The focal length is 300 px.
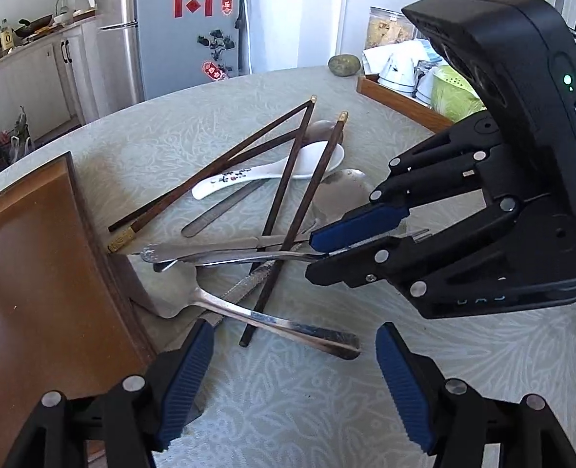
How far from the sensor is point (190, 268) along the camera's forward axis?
0.171m

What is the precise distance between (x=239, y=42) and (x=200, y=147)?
2.678ft

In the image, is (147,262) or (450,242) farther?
(147,262)

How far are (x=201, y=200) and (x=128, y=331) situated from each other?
5.14 inches

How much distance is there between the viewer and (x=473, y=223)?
0.316ft

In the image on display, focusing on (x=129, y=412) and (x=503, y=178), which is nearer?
(x=129, y=412)

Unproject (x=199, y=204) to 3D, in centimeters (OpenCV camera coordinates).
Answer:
(-6.9, -2.3, 22.8)

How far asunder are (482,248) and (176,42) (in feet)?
3.107

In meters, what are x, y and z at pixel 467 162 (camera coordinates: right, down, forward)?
(0.085, -0.035, 0.122)

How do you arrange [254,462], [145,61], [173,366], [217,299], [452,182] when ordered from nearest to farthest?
[173,366]
[254,462]
[452,182]
[217,299]
[145,61]

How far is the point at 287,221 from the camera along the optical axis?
0.718ft

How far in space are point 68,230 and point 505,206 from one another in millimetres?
270

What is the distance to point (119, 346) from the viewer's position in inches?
5.29

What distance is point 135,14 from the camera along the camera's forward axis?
0.574 meters

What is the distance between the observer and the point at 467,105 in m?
0.317

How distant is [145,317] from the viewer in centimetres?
15.6

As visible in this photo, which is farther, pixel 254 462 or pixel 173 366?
pixel 254 462

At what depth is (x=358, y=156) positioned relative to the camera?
291 millimetres

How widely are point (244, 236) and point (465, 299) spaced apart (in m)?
0.150

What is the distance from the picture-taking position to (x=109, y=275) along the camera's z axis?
0.144 meters

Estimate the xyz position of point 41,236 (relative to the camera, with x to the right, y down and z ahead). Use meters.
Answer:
(-0.200, -0.001, 0.182)

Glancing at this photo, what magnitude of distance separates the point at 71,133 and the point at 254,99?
0.892 ft

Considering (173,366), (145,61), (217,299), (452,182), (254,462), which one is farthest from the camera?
(145,61)
